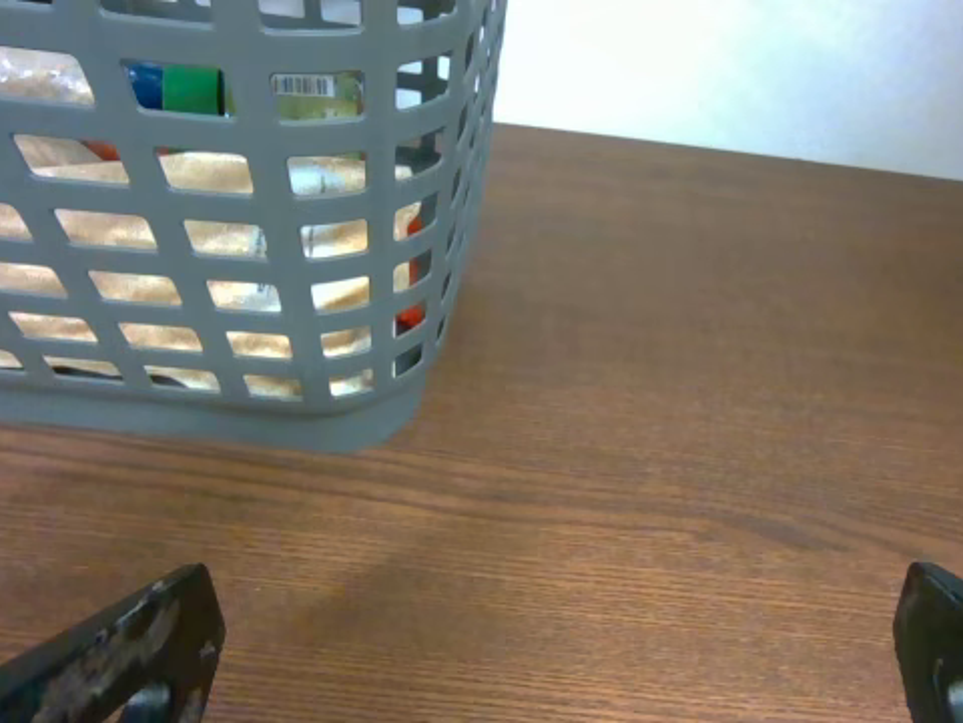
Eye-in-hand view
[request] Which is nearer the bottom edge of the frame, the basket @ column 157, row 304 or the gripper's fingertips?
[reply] the gripper's fingertips
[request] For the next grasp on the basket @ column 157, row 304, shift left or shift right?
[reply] left
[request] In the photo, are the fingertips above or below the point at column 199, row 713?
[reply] above
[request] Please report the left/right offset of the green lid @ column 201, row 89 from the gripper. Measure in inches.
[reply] left: 7in
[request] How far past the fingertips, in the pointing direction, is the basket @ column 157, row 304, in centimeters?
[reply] 14cm
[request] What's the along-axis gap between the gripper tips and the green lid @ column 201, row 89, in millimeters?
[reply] 263mm
